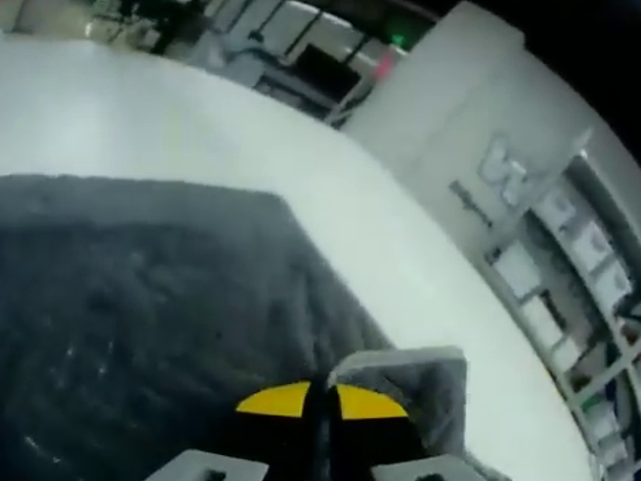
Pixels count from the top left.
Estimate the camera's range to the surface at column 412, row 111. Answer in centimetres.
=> 235.2
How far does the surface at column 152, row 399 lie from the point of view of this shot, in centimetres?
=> 8.0
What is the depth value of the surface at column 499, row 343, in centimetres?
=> 46.6
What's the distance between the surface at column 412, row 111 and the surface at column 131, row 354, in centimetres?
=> 272.6
